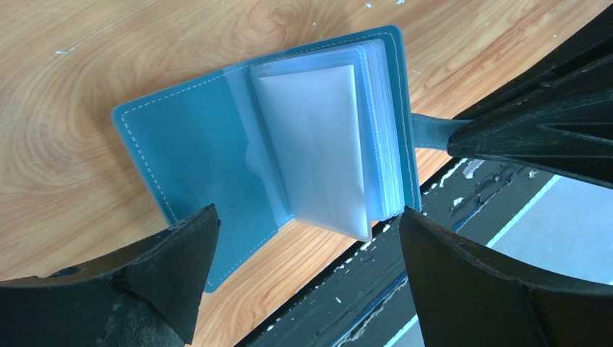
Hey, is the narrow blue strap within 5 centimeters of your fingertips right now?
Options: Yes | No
No
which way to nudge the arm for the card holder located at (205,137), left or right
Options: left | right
left
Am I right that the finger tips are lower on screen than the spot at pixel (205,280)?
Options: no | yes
no
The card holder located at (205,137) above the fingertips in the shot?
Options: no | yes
yes
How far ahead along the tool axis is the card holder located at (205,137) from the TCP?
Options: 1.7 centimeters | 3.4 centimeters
3.4 centimeters
